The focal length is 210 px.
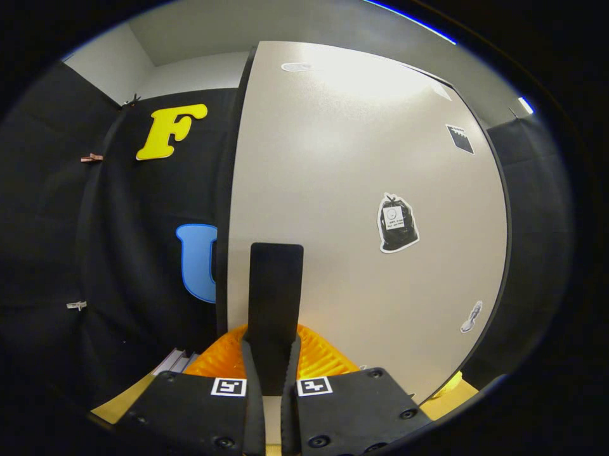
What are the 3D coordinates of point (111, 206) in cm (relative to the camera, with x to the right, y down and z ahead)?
(-69.8, -10.1, 49.4)

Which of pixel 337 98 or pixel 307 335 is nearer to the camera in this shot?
pixel 307 335

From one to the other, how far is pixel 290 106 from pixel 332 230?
0.15 metres

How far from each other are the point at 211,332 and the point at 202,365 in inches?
23.69

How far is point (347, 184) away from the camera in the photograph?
7.07 inches

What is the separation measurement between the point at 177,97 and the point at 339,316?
1.09 metres

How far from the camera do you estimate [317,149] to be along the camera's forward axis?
7.08 inches

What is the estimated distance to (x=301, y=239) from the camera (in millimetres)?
167

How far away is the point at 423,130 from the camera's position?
8.18 inches

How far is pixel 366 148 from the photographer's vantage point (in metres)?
0.19

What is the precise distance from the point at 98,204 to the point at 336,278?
0.87 m

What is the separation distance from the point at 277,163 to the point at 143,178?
0.67 metres

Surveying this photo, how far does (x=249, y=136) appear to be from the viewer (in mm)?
173

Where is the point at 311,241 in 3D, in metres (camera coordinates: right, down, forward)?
(0.006, 0.013, 0.168)

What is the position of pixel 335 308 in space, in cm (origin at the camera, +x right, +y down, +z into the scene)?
(3.0, 7.9, 16.6)

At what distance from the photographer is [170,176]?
1.854 feet

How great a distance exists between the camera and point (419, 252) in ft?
0.61

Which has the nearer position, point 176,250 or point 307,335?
point 307,335

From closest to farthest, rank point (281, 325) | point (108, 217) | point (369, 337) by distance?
point (281, 325) → point (369, 337) → point (108, 217)

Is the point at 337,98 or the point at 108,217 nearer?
the point at 337,98

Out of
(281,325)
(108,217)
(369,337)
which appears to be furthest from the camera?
(108,217)

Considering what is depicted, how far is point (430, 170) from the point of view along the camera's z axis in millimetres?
200

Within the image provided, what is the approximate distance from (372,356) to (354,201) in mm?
184
